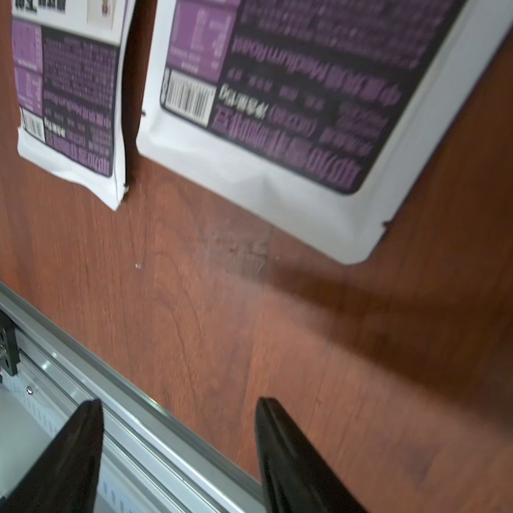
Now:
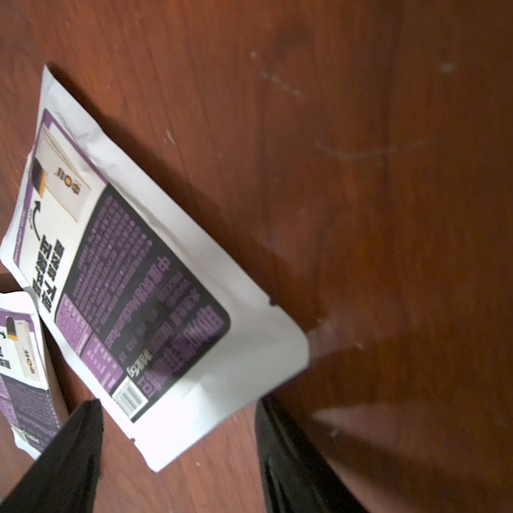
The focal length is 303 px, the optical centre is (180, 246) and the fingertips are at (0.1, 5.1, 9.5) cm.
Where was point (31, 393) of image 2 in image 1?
[86, 51]
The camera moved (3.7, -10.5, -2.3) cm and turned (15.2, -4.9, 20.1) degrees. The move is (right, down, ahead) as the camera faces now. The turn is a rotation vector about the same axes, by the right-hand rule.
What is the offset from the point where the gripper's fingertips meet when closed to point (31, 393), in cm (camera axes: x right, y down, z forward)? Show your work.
In image 1: (86, 51)
Lens distortion: small, but non-square pixels can throw off triangulation
Depth by eye ≈ 17.4 cm
Right of the camera ≈ -8.5 cm
Down from the camera ≈ 7.9 cm
Offset = (right, down, depth) - fingertips = (-8.5, 7.9, 17.4) - (0.1, 5.1, 9.5) = (-8.6, 2.8, 7.9) cm
Is that point where the fingertips would close? no
